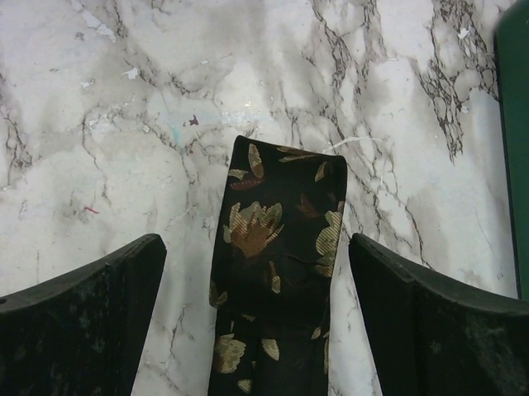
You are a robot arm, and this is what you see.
(1) Someone directly behind the camera, looking where it looks, wants to face the green tray at (511, 37). Should they turn left or right?
Solution: right
(2) Would pulling the green tray at (511, 37) to the left bring it closer to the centre of the photo?
Solution: yes
